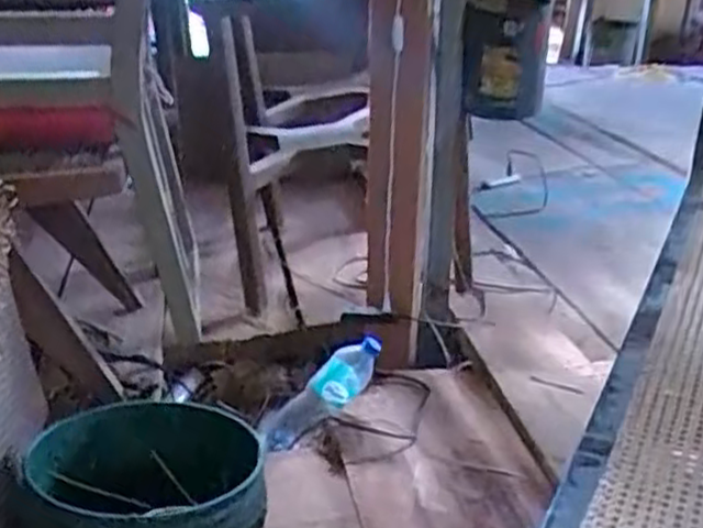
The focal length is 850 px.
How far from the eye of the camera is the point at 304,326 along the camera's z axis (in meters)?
1.868

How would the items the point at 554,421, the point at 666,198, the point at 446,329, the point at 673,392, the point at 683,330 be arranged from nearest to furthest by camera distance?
the point at 673,392
the point at 683,330
the point at 554,421
the point at 446,329
the point at 666,198

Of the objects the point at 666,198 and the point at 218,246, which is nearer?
the point at 218,246

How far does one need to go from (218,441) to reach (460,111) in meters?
0.949

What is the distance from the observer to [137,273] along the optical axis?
2.009 metres

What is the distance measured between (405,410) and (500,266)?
761 millimetres

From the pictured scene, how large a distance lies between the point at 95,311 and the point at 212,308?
287 millimetres

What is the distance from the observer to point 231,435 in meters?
1.118

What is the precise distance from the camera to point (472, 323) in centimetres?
176.4

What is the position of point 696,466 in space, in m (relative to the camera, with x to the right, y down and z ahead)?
(0.327, 0.192, 0.821)

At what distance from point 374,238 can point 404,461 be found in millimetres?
791

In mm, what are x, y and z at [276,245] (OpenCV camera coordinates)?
(-214, -51, 2390)

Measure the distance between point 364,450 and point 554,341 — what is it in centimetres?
46.2

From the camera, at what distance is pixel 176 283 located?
164.9cm

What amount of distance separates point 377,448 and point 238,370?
1.549 feet

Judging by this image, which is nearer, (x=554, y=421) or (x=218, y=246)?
(x=554, y=421)

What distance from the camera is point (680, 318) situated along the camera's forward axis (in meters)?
1.076

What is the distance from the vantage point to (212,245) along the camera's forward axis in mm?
2084

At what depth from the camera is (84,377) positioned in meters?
1.567

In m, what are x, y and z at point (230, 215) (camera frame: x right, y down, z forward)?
(-0.289, -0.116, 2.003)

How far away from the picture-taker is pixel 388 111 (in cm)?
176.6

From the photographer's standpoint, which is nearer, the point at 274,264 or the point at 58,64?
the point at 58,64

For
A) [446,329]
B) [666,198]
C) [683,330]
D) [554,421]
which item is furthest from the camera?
[666,198]
